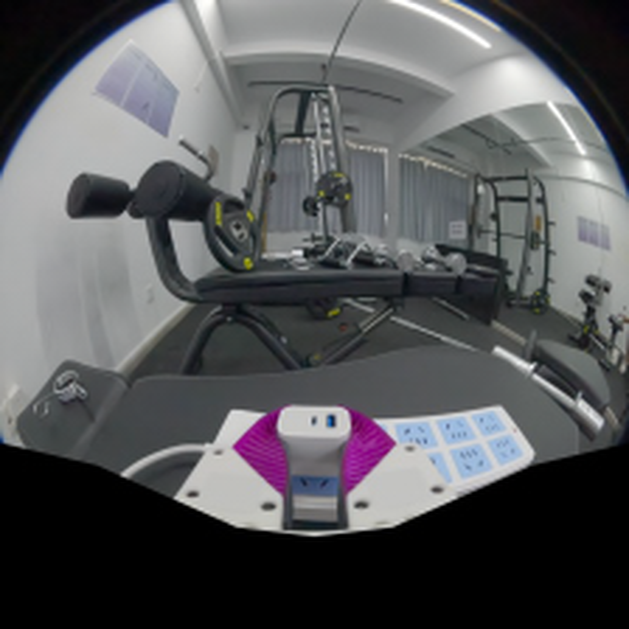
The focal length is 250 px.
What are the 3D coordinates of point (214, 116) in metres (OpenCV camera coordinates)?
(-1.132, -2.229, 1.892)

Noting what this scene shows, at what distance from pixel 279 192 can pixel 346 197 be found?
2.454 metres

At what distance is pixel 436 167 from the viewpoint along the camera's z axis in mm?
3979

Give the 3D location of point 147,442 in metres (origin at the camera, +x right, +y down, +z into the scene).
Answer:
(-0.171, 0.132, 0.179)

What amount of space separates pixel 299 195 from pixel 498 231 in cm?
407.4

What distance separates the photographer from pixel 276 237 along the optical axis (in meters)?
4.141

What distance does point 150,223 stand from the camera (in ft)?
2.138

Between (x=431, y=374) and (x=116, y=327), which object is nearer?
(x=431, y=374)

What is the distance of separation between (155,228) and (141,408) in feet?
2.245

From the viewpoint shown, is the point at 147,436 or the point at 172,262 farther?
the point at 172,262

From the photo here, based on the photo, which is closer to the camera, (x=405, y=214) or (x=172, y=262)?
(x=172, y=262)

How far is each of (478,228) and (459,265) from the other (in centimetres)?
410.6

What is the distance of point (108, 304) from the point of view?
2.845 ft

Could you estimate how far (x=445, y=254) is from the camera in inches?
105.62

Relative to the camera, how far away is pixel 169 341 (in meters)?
1.428

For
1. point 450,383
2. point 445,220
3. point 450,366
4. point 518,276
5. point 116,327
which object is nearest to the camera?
point 450,383

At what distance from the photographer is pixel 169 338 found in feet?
4.805

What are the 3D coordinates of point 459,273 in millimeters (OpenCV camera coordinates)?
(544, -150, 804)

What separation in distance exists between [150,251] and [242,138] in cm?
295.4

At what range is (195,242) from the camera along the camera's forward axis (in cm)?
213.6

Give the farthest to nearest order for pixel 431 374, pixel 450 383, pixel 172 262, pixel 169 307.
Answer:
pixel 169 307 → pixel 172 262 → pixel 431 374 → pixel 450 383

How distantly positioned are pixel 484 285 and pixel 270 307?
183.7 centimetres

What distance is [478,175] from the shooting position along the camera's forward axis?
332.3cm
